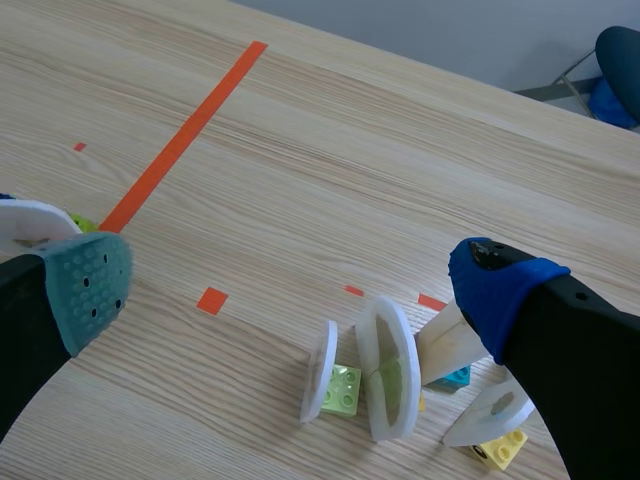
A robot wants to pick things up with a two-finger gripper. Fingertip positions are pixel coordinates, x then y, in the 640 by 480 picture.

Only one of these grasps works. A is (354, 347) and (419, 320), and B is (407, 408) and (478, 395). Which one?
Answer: A

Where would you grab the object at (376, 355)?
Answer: [[353, 336], [423, 336]]

